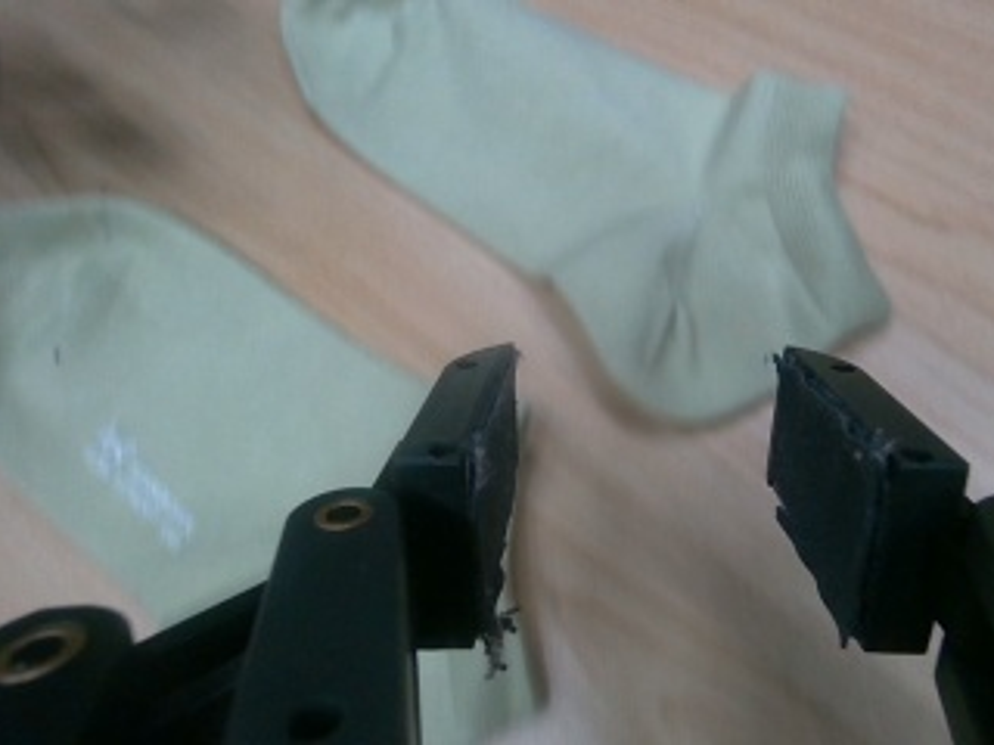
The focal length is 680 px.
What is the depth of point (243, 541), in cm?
15.6
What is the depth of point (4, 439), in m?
0.18
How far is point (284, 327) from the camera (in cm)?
18.0
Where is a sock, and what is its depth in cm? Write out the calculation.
Location: (638, 181)
Endpoints: (349, 145), (877, 287)
Apparent span = √((877 - 349)² + (287 - 145)²) = 547 px
True span ≈ 15.4 cm
Depth = focal length · true span / apparent span = 680 · 15.4 / 547 = 19.1 cm
